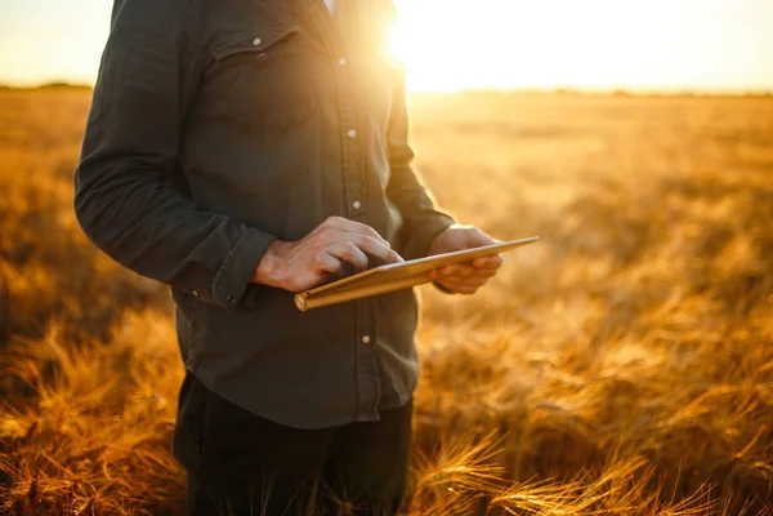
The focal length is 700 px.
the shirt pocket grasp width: 12 cm
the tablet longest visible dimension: 24 cm
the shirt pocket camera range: 76 cm
